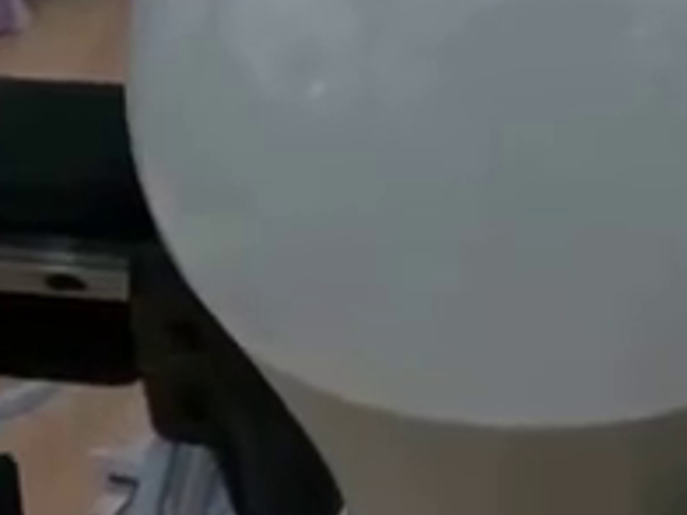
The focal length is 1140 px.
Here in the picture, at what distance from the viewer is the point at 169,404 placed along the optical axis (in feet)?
0.561

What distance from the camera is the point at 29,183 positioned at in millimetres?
150

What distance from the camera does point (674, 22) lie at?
0.067 metres

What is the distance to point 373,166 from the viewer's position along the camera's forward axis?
2.74 inches

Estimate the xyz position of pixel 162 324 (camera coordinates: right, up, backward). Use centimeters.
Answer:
(-2.5, -0.9, -15.6)

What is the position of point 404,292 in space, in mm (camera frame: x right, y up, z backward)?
(4, -2, -71)

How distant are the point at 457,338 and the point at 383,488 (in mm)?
19

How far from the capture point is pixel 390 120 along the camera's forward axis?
0.069 m

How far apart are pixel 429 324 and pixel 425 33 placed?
17 mm

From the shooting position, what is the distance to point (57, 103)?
0.505 ft

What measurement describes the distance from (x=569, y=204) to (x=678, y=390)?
0.013m

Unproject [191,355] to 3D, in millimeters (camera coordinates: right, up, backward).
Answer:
(-21, -14, -156)

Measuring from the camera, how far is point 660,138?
67mm

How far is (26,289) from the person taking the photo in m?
0.166

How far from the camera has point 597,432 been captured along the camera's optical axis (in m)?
0.071

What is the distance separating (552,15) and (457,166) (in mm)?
10
